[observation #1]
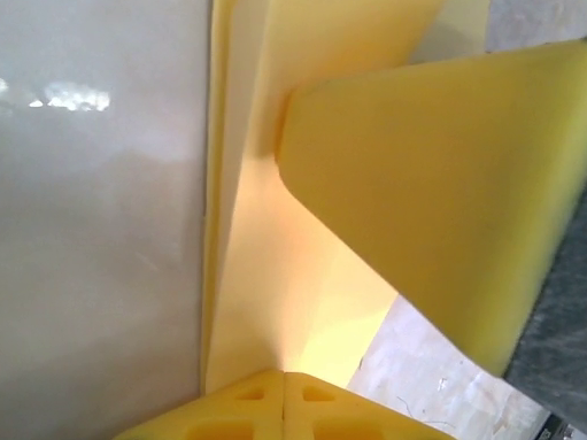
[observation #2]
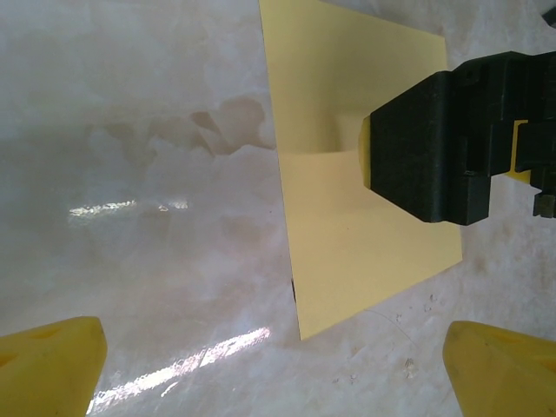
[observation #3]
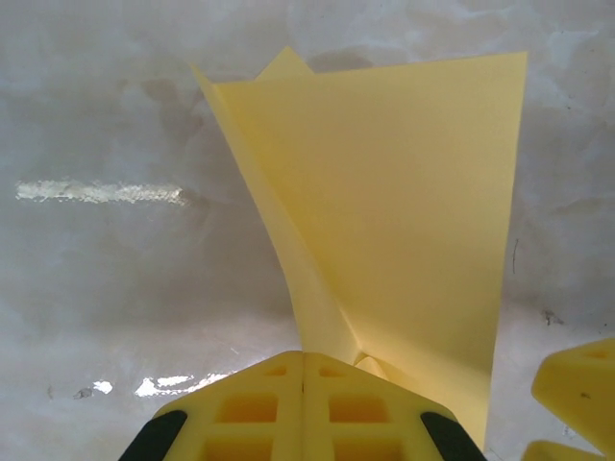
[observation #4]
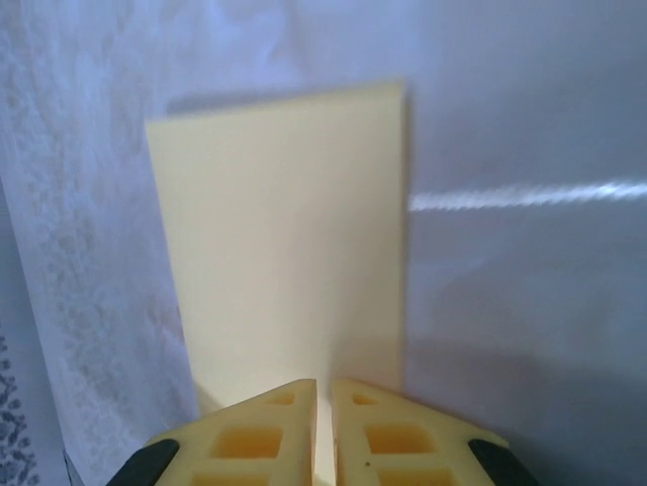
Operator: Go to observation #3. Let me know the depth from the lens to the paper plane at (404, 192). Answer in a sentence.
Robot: The picture puts the paper plane at (404, 192) at a depth of 134 millimetres.
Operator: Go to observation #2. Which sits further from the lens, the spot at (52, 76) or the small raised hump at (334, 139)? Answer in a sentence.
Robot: As for the small raised hump at (334, 139) and the spot at (52, 76), the farther away is the small raised hump at (334, 139).
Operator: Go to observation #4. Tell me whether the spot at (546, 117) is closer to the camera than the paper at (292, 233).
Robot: yes
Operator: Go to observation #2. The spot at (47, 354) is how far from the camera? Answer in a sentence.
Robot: The spot at (47, 354) is at a depth of 72 millimetres.
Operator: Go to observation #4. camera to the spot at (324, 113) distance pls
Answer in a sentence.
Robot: The camera is separated from the spot at (324, 113) by 81 millimetres.
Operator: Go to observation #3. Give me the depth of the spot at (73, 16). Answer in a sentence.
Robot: The spot at (73, 16) lies at roughly 111 millimetres from the camera.
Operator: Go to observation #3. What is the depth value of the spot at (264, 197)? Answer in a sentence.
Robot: The camera's distance to the spot at (264, 197) comes out to 128 millimetres.
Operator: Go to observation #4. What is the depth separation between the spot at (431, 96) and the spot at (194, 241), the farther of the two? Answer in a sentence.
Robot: The front-to-back separation from the spot at (431, 96) back to the spot at (194, 241) is 65 millimetres.
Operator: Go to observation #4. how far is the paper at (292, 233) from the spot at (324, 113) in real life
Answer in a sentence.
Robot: Between the spot at (324, 113) and the paper at (292, 233), the distance is 28 millimetres.
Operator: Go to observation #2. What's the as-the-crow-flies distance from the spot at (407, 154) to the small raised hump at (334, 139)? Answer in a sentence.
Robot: A string stretched from the spot at (407, 154) to the small raised hump at (334, 139) would measure 67 millimetres.
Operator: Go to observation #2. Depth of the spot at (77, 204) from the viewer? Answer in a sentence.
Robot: The spot at (77, 204) is at a depth of 126 millimetres.
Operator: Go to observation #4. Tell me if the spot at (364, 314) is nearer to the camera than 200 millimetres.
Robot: yes
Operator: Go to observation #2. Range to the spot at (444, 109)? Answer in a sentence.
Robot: The depth of the spot at (444, 109) is 127 millimetres.
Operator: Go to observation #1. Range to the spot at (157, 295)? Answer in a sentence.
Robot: The distance from the camera to the spot at (157, 295) is 69 millimetres.
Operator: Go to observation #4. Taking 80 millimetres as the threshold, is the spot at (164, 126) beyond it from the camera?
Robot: yes
